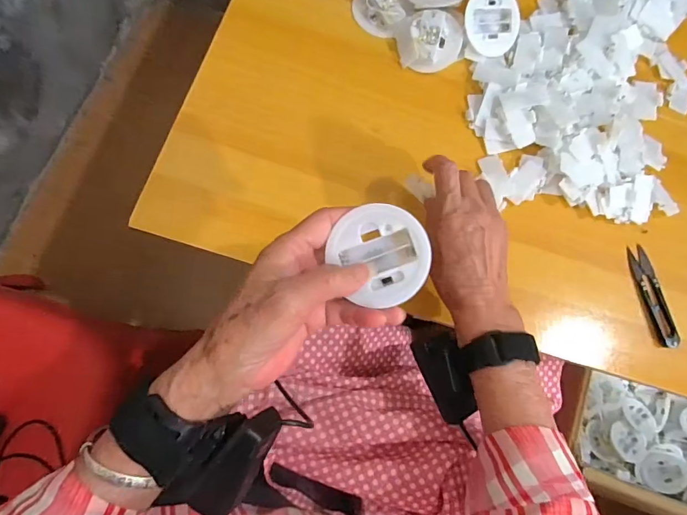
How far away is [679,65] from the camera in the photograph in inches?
18.21

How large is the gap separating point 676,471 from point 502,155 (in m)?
0.658

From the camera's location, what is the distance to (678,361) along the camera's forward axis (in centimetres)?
44.7

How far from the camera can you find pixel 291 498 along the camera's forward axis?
0.385m

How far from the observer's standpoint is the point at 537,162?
1.397 ft

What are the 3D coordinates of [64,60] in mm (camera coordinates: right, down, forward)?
(-529, -378, 869)

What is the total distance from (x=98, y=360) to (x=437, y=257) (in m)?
0.468

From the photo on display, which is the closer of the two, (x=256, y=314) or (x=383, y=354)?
(x=256, y=314)

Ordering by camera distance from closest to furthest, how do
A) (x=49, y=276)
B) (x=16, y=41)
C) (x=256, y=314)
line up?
(x=256, y=314), (x=16, y=41), (x=49, y=276)

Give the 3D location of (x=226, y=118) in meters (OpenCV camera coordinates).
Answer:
(-0.113, -0.137, 0.433)

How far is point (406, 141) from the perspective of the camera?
1.476 ft

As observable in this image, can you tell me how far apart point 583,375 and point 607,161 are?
324mm

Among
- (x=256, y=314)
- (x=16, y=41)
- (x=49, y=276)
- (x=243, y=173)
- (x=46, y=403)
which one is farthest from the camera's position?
(x=49, y=276)

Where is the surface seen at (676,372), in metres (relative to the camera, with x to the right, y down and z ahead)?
(0.368, 0.127, 0.447)

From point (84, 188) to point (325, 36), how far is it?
2.290 ft

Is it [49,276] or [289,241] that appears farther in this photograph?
[49,276]

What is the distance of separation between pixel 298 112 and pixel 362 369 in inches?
10.74

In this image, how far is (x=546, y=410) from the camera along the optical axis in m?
0.291

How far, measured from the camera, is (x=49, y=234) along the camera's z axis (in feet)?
2.986

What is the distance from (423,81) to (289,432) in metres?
0.369

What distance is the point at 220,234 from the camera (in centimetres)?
40.4

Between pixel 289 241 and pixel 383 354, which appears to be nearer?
pixel 289 241

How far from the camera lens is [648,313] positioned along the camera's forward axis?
0.407 m
